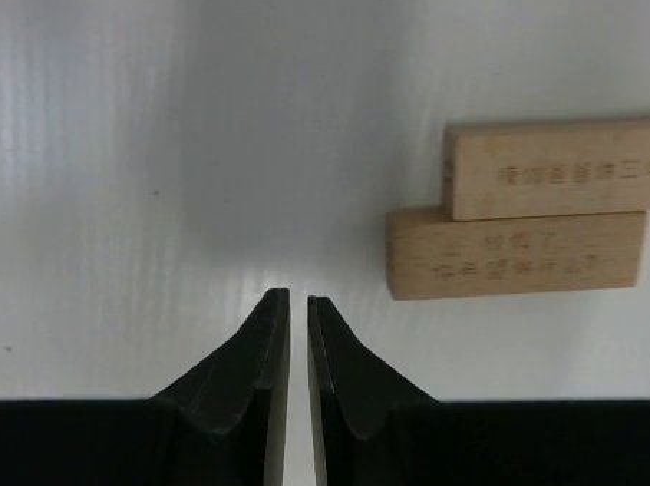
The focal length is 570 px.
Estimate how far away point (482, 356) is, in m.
0.191
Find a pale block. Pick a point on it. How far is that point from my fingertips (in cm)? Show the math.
Where the fingertips would meet: pixel (292, 312), depth ~ 14.9 cm
Pale block: pixel (441, 258), depth ~ 16.4 cm
Forward = object depth - fingertip depth = 16.4 - 14.9 = 1.5 cm
Right of the fingertips ~ 4.3 cm
Down from the fingertips ~ -1.3 cm
Straight-line distance = sqrt(forward**2 + right**2 + down**2) = sqrt(1.5**2 + 4.3**2 + (-1.3)**2) = 4.7 cm
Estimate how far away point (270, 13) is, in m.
0.155
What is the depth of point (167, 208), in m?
0.172
